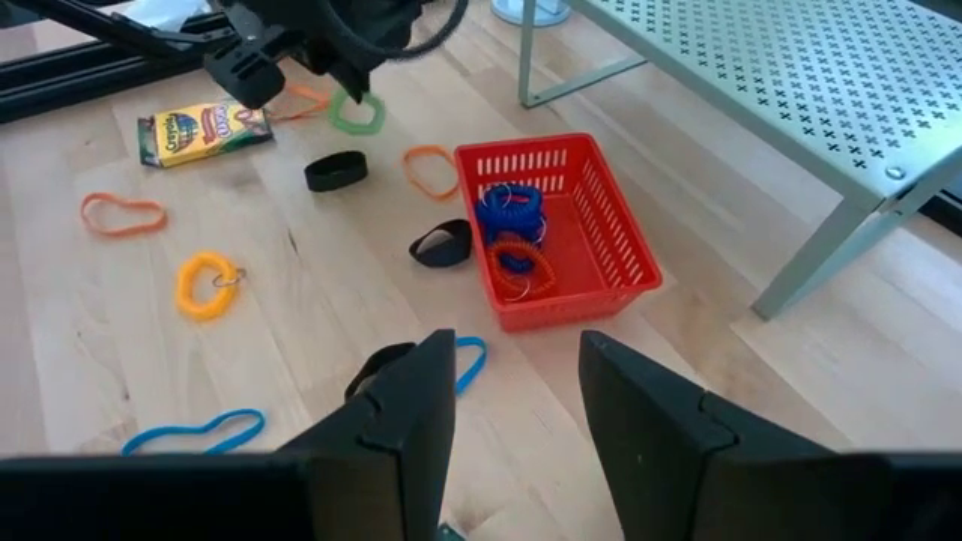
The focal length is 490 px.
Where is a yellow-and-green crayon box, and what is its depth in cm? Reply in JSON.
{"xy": [196, 132], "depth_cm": 45.4}
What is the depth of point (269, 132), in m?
0.459
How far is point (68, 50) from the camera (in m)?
0.505
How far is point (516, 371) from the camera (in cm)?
33.3
